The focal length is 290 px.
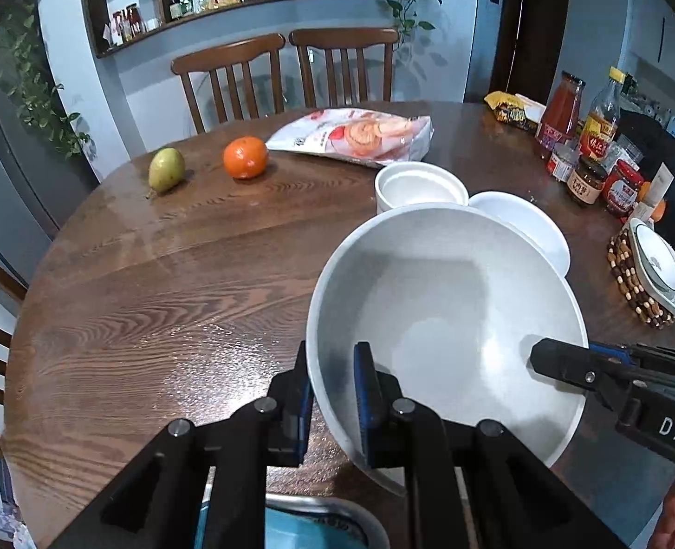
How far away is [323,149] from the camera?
35.1 cm

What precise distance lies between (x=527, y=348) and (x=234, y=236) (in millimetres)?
284

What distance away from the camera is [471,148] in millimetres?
404

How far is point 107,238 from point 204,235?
179 mm

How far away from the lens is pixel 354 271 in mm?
132

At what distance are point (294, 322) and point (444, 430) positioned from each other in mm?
177

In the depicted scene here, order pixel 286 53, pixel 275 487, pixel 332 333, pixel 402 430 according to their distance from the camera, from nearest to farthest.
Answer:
pixel 402 430 → pixel 332 333 → pixel 275 487 → pixel 286 53

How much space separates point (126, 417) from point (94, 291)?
175mm

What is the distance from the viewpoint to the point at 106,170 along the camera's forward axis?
0.951 m

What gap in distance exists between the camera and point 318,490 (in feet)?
0.498

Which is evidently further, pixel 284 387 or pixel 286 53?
pixel 286 53

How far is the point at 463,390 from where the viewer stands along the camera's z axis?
141 mm

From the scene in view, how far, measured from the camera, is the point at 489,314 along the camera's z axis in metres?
0.153

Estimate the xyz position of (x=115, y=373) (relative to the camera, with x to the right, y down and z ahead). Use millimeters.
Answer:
(-210, 92, 197)

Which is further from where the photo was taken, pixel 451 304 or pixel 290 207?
pixel 290 207

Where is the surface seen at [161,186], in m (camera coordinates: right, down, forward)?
(-0.252, -0.127, 0.338)

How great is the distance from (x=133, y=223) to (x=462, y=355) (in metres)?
0.416

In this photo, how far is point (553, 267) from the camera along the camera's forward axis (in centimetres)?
12.3

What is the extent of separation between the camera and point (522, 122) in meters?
0.460

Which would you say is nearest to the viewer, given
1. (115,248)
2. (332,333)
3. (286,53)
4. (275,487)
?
(332,333)

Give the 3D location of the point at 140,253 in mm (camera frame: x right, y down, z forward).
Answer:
(-239, -26, 286)

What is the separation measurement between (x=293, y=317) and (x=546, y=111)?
0.542 meters
